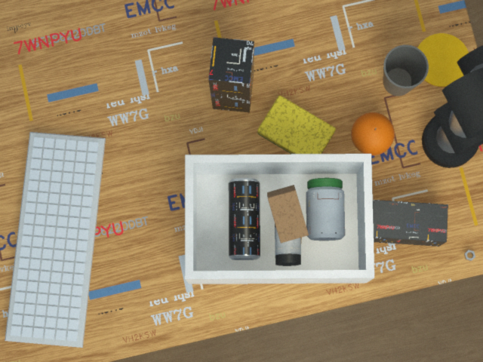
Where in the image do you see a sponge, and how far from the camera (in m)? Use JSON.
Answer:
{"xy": [295, 129], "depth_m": 1.853}

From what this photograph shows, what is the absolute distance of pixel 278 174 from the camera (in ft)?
6.115

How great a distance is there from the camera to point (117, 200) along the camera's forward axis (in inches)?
73.29

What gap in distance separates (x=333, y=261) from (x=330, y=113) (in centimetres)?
25.8

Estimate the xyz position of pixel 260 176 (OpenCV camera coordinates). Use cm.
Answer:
(3.3, -0.8, 186.4)

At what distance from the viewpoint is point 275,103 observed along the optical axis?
6.102 feet

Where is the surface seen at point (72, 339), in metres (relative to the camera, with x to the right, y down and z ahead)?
(-0.282, 0.265, 1.807)

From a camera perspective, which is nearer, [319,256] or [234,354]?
[319,256]

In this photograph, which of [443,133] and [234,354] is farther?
[234,354]

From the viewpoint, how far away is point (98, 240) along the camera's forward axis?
185.1 centimetres

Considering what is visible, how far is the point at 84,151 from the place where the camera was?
1.861 meters

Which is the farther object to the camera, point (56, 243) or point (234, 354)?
point (234, 354)

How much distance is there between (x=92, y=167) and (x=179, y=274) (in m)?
0.238

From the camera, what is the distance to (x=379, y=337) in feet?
9.028

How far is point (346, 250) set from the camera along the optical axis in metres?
1.842

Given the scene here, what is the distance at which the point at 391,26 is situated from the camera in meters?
1.908

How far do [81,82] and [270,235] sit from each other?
0.425m

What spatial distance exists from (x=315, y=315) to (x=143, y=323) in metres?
1.004

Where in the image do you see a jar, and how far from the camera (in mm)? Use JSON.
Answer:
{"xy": [325, 209], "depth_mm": 1789}
